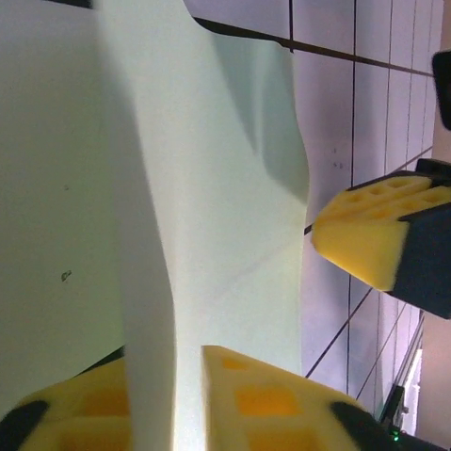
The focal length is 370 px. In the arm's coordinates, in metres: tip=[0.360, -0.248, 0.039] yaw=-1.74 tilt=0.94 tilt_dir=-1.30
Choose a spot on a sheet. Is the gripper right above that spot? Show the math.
Sheet: at (201, 187)
Going straight down, the gripper lands at: (110, 333)
Offset right in the picture ≈ 0.043 m
Offset up in the picture ≈ 0.044 m
Picture right, in the arm's axes = (cos(yaw), sin(yaw)) = (cos(-1.74), sin(-1.74)) = (-0.168, -0.986)
Picture up, in the arm's axes = (-sin(yaw), cos(yaw)) = (0.986, -0.168)
Move = offset right · picture right + offset up · picture up = 0.043 · (-0.168, -0.986) + 0.044 · (0.986, -0.168) = (0.036, -0.050) m
Target = tip + move = (0.360, -0.248) + (0.036, -0.050) = (0.396, -0.298) m
Length of the move = √(0.036² + (-0.050)²) = 0.062 m
Lined up (within 0.02 m)? 0.062 ≥ 0.02, so no
